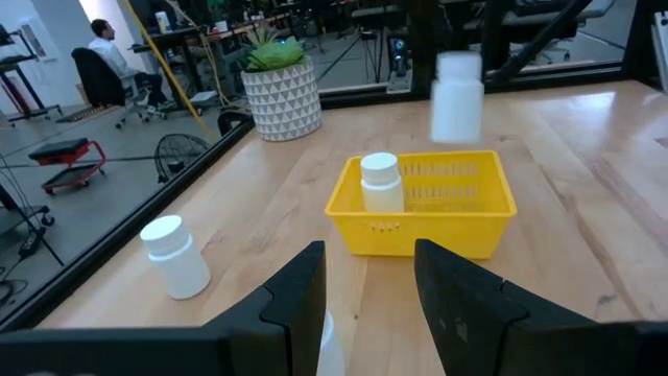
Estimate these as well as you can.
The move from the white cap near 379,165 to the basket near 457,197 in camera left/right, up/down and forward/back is 4 inches right, 1 inch down and 2 inches forward.
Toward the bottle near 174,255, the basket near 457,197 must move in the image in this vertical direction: down.
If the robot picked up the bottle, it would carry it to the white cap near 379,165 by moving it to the right in the frame.
